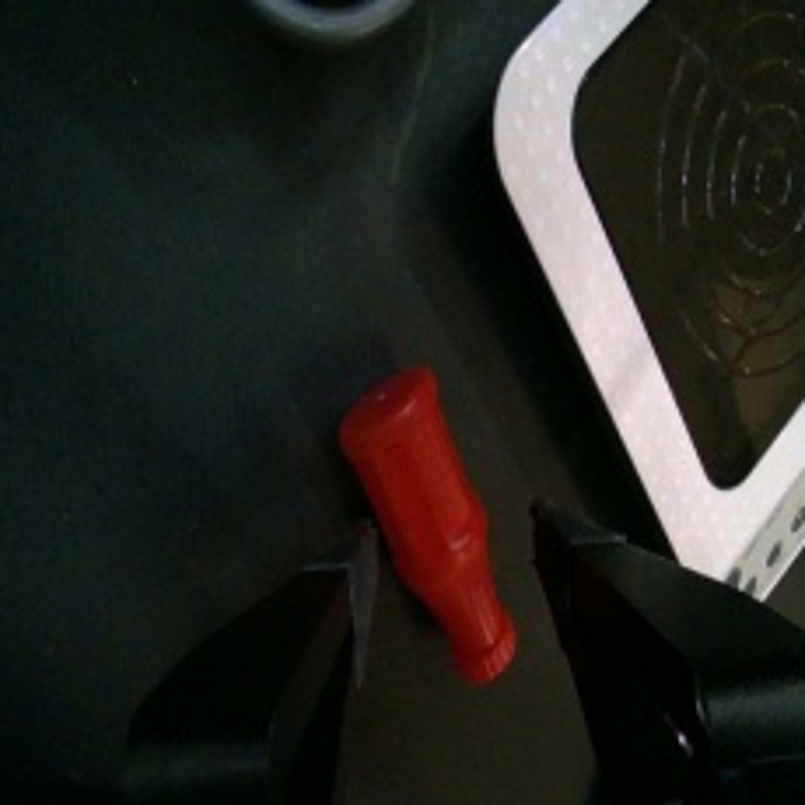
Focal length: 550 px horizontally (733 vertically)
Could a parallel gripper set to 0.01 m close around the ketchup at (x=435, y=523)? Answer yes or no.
No
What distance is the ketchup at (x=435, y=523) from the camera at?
Approximately 0.142 m
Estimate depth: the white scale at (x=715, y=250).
Approximately 0.156 m
